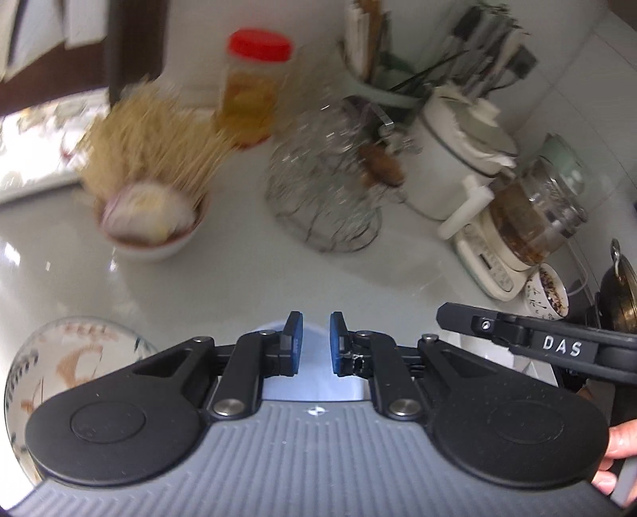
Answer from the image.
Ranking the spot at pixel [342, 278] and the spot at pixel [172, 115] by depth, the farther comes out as the spot at pixel [342, 278].
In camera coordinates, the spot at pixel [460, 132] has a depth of 36.7cm.
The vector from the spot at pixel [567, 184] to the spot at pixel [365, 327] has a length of 42.0cm.
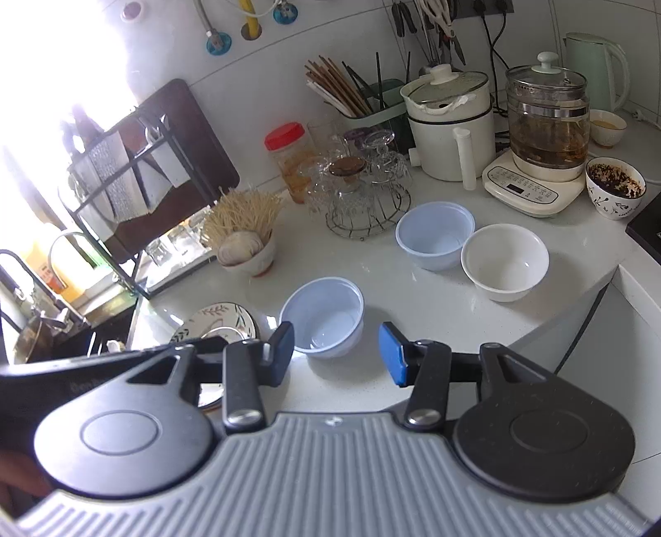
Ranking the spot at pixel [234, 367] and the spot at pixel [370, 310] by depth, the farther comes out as the spot at pixel [370, 310].
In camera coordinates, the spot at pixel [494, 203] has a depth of 47.9cm.
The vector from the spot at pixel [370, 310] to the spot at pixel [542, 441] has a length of 38.7cm.
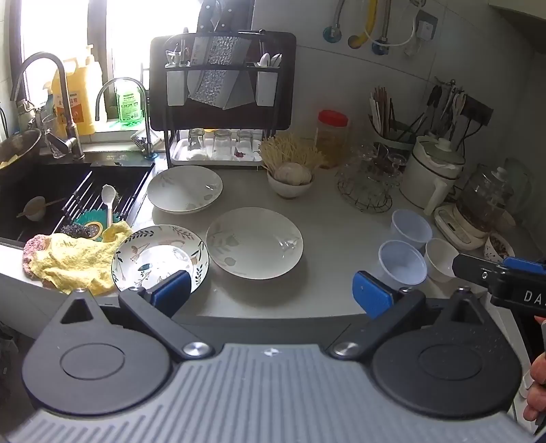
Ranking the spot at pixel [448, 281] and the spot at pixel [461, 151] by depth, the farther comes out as the spot at pixel [461, 151].
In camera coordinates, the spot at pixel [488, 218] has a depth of 53.6cm.
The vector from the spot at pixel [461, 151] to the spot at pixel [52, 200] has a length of 170.8cm.
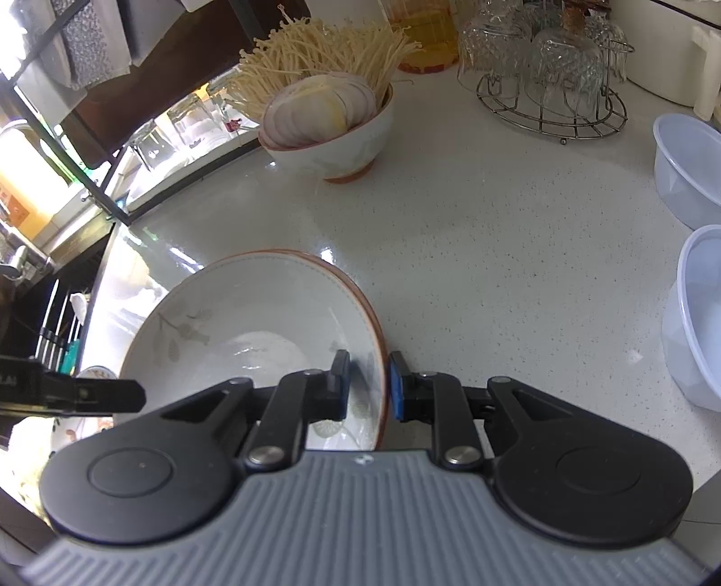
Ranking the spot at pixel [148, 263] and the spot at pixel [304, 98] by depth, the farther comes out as the spot at pixel [148, 263].
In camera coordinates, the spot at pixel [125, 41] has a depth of 21.5cm.
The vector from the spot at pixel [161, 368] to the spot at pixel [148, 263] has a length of 19.8cm.
